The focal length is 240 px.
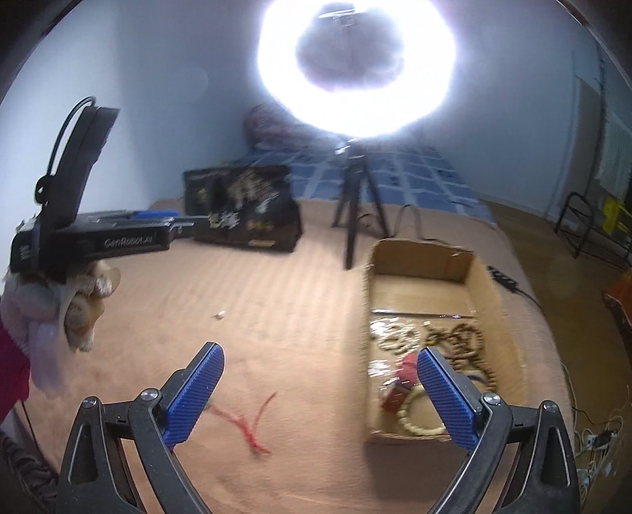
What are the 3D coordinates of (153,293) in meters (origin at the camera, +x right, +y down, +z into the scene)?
(-0.288, 0.032, 0.354)

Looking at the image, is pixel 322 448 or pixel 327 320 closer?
pixel 322 448

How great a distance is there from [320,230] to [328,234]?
22 millimetres

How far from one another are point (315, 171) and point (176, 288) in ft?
2.01

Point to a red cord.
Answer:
(245, 423)

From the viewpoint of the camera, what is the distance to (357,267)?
0.39 meters

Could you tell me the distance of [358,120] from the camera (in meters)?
0.29

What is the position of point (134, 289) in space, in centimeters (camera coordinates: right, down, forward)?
(-34.6, 2.7, 36.1)

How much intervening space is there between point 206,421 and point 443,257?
1.250 ft

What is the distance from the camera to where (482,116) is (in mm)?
1044

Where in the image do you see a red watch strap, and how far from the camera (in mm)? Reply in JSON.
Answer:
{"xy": [399, 391], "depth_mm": 181}

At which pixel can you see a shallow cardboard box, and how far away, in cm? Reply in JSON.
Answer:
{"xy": [493, 292], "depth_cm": 25.7}

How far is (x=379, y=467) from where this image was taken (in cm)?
17.3

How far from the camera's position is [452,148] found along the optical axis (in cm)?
126.5

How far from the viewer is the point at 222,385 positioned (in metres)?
0.24

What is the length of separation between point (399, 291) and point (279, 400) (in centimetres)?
21.8

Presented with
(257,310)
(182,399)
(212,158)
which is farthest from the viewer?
(212,158)

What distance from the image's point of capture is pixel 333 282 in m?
0.37

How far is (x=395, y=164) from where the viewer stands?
2.849 feet
